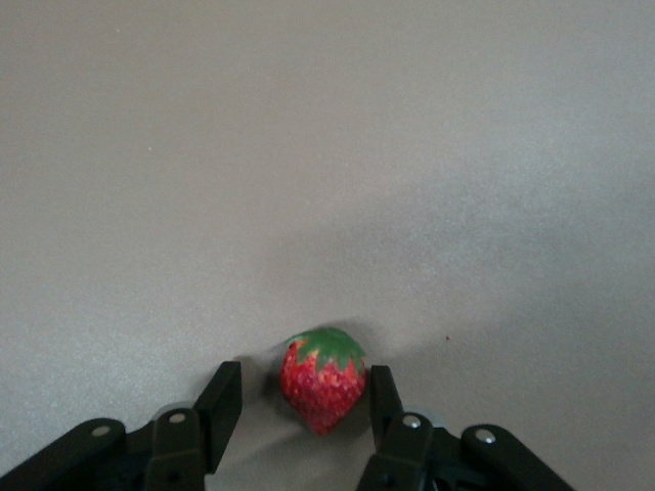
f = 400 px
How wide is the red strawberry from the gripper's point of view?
About 3.3 cm, judging by the image.
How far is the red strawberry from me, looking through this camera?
About 13.7 cm.
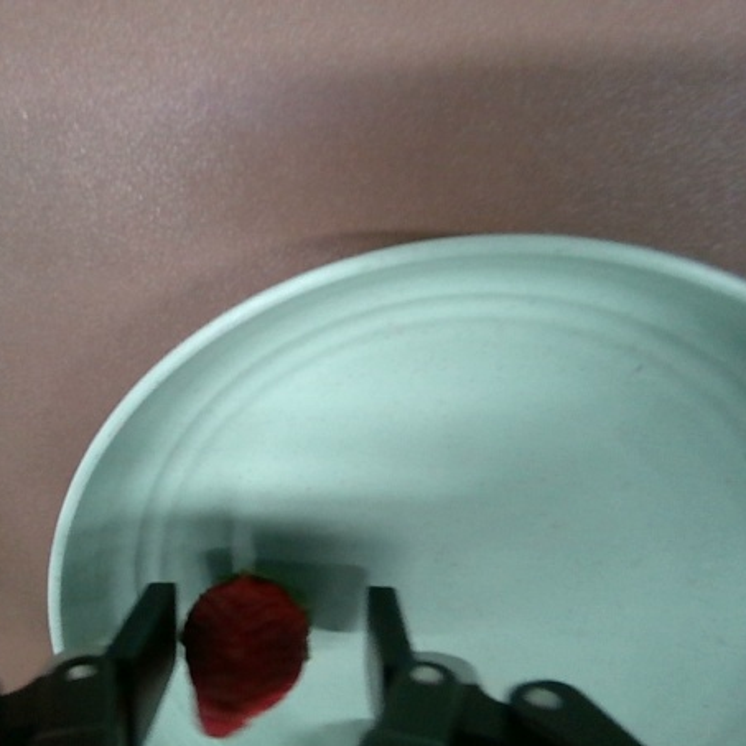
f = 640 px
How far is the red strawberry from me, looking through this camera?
About 14.3 cm.
